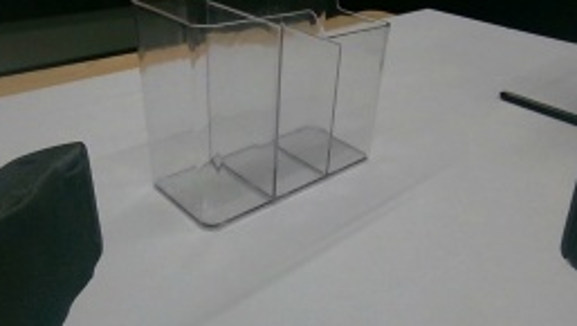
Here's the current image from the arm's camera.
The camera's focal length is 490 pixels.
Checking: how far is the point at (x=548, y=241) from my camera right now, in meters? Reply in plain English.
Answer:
Measured from the camera, the point at (x=548, y=241) is 0.248 meters away.
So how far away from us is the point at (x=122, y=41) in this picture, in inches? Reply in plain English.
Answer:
The z-distance from the camera to the point at (x=122, y=41) is 73.4 inches.
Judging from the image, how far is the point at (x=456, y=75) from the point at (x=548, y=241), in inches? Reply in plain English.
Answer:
A straight line from the point at (x=456, y=75) to the point at (x=548, y=241) would be 10.3 inches long.
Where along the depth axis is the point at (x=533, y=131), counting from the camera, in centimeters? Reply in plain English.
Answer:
The z-distance from the camera to the point at (x=533, y=131) is 36.8 centimeters.
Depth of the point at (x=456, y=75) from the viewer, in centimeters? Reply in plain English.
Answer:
In camera coordinates, the point at (x=456, y=75) has a depth of 47.6 centimeters.
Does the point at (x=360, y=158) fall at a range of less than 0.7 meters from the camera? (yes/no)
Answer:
Yes.
